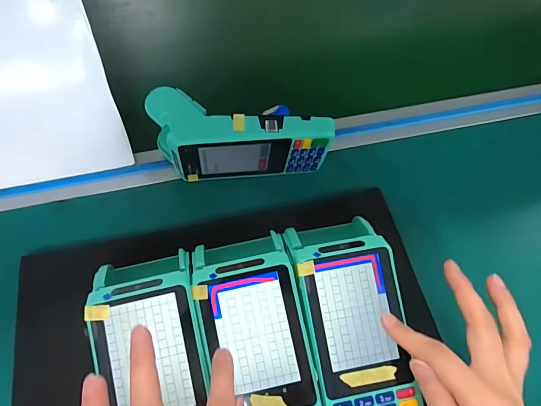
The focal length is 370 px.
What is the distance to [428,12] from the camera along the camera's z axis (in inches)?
34.59

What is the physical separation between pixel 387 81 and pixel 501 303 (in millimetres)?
833

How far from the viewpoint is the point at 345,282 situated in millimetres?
286

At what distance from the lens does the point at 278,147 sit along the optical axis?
0.346 metres

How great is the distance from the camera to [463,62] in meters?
0.929

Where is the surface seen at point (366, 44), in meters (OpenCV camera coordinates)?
(0.237, -0.392, 0.941)

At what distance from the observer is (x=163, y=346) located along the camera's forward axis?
0.259 metres

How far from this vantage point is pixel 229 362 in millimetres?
255

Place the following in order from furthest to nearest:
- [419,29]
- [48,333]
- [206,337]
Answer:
[419,29]
[48,333]
[206,337]

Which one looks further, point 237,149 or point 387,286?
point 237,149

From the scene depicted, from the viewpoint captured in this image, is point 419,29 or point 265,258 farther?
point 419,29

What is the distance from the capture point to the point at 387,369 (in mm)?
281

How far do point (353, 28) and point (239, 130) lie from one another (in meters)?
0.725

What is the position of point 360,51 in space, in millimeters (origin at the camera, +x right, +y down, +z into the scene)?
(222, -381, 949)

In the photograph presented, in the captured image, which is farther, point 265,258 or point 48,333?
point 48,333

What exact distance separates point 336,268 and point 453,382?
0.103 m

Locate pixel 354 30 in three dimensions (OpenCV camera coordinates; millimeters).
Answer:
(203, -417, 915)

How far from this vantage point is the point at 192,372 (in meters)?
0.261

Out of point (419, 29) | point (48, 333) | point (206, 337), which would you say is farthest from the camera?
point (419, 29)

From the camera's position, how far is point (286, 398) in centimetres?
26.4

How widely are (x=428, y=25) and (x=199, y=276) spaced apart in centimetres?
88.3

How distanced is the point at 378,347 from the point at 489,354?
0.071 m

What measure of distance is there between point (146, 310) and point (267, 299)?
0.287ft
